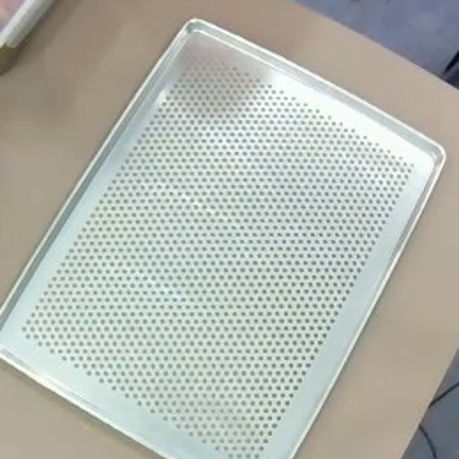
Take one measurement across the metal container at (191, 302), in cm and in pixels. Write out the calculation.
Actual span ≈ 31.0 cm
Edges: (83, 176), (359, 333)
Span in the image = √((359 − 83)² + (333 − 176)²) = 318 px
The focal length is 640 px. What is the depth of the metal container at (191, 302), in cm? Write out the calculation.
Depth = focal length × actual span ÷ span in the image = 640 × 31.0 ÷ 318 = 62.4 cm
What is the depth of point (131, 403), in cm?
59.4
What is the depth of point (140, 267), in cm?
61.1
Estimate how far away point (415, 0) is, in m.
1.601
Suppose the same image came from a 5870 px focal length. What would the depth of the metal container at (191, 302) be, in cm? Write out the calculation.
Depth = focal length × actual span ÷ span in the image = 5870 × 31.0 ÷ 318 = 572.2 cm
